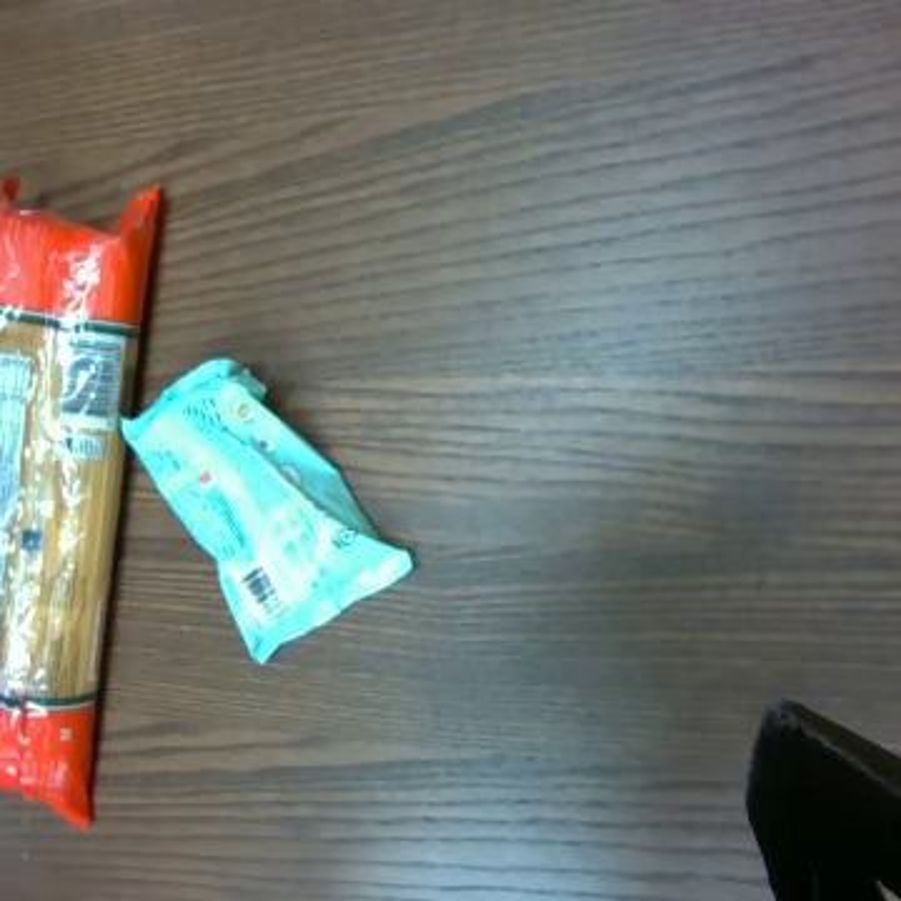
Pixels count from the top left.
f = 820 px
the packet at x=256, y=496 fingertip range: 26.8 centimeters
